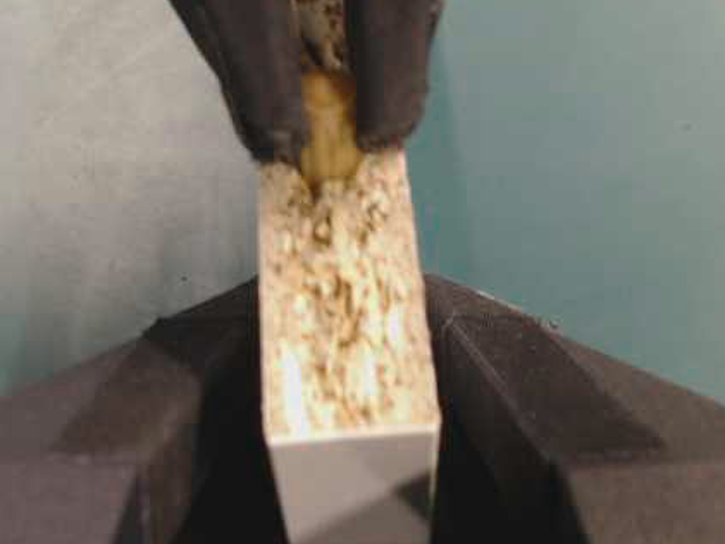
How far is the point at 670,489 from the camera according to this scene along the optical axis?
8.5 centimetres

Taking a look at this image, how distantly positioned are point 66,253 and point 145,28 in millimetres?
58

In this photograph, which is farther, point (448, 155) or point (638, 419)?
point (448, 155)

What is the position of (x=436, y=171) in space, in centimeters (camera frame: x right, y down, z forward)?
(1.4, -1.9, 20.8)

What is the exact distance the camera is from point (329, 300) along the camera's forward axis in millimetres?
126

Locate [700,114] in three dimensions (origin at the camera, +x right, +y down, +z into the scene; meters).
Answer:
(0.066, -0.031, 0.215)

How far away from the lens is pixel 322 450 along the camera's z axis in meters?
0.118

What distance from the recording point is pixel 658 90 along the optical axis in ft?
0.718

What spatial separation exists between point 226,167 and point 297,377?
8.7 cm

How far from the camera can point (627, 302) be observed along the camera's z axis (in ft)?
0.627

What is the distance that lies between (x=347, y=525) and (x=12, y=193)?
0.107 meters

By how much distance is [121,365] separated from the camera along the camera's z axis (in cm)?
11.7

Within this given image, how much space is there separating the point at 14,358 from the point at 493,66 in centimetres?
10.9

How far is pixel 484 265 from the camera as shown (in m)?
0.196

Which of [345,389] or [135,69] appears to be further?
[135,69]

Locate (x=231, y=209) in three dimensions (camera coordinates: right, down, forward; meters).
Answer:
(-0.024, -0.012, 0.204)

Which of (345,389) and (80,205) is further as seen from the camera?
(80,205)

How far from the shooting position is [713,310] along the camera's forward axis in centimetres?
19.0

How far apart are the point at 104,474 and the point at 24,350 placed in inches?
4.17

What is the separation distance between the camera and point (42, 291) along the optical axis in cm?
19.4

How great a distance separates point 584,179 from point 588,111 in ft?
0.057
